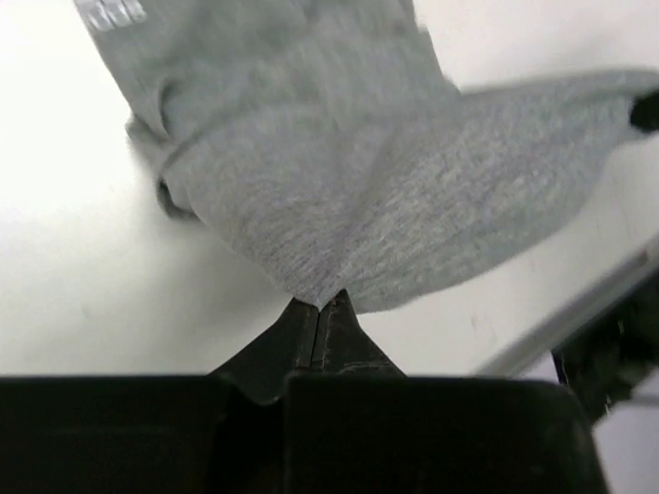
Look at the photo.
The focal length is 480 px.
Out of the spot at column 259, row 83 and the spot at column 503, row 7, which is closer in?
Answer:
The spot at column 259, row 83
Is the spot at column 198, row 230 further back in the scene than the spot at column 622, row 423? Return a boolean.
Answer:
False
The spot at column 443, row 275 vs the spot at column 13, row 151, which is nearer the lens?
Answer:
The spot at column 443, row 275
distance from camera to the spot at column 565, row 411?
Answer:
Approx. 3.3 cm
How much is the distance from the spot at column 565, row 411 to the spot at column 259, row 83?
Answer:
Approx. 29.1 cm
